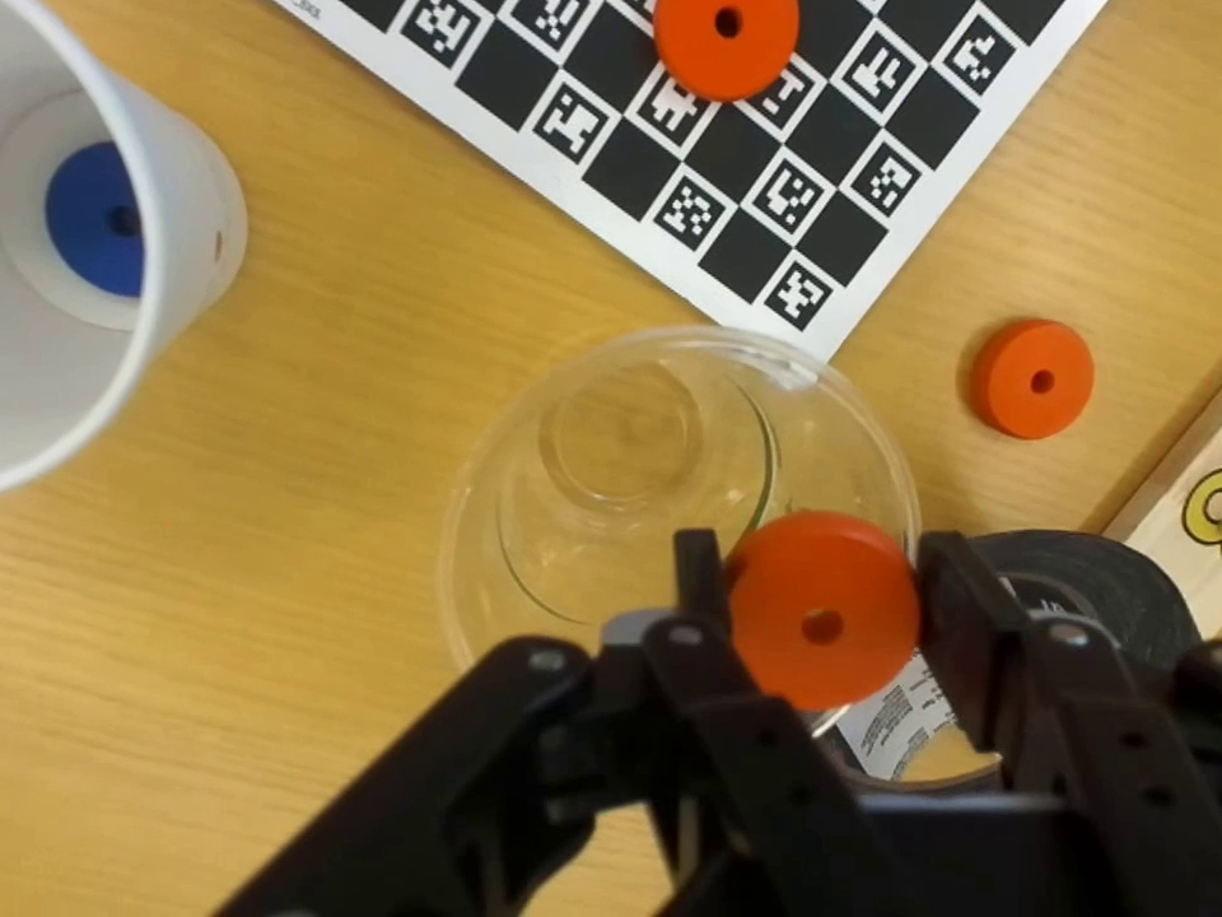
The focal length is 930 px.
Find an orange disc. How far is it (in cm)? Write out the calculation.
Location: (726, 40)
Edges: (658, 50), (792, 50)
Span in pixels = 792 - 658 = 134 px
Actual span ~ 3.5 cm
Depth = focal length * actual span / span in pixels = 930 * 3.5 / 134 = 24.3 cm
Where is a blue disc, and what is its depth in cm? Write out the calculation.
Location: (92, 214)
Edges: (77, 152), (109, 292)
Span in pixels = sqrt((109 - 77)**2 + (292 - 152)**2) = 144 px
Actual span ~ 3.4 cm
Depth = focal length * actual span / span in pixels = 930 * 3.4 / 144 = 22.0 cm
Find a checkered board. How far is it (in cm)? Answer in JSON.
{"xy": [770, 199], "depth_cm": 26.3}
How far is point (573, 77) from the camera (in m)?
0.246
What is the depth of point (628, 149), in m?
0.254
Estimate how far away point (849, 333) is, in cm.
28.7
